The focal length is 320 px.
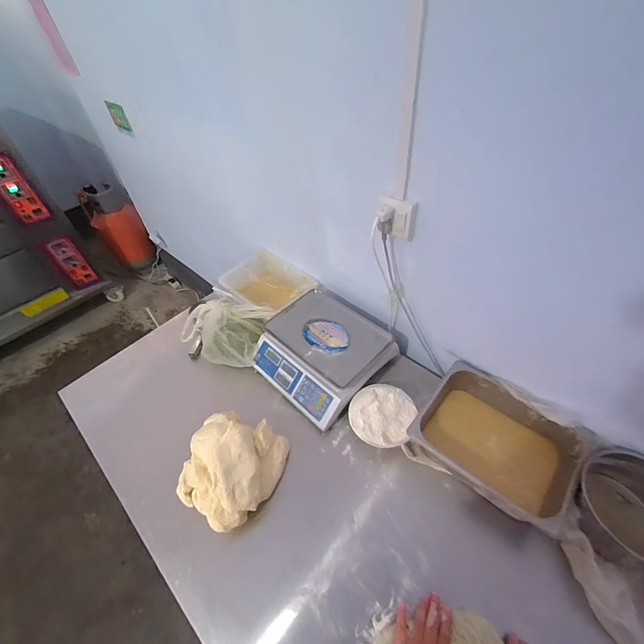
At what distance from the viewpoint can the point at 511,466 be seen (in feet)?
2.45

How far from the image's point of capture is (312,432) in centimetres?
86.1

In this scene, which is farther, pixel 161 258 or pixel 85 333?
pixel 161 258

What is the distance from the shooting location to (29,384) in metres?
2.07

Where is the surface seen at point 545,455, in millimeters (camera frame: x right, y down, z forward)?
(513, 306, 736)

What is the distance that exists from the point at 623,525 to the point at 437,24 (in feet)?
3.22

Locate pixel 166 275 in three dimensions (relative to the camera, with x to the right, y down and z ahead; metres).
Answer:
(-1.254, -0.375, 2.595)

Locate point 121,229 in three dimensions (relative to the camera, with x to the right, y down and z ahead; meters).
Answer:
(-1.462, -0.673, 2.350)

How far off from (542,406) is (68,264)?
107.33 inches

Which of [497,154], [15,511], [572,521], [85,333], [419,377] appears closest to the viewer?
[497,154]

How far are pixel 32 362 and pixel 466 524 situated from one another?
271.0 cm

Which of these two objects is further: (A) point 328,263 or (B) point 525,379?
(A) point 328,263

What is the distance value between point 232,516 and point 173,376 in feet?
1.69

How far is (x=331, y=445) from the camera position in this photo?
836 mm

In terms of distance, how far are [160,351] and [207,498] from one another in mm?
536

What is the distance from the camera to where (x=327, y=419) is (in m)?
0.83

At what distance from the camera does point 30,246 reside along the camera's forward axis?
78.12 inches

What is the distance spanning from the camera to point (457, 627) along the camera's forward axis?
57.5 centimetres

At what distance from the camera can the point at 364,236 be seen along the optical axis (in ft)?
2.76

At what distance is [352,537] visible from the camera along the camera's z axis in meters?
0.69

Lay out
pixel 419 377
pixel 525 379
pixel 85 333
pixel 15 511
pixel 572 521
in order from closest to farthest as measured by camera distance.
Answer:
pixel 572 521 < pixel 525 379 < pixel 419 377 < pixel 15 511 < pixel 85 333

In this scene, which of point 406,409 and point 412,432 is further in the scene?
point 406,409

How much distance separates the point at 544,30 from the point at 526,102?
2.68 inches
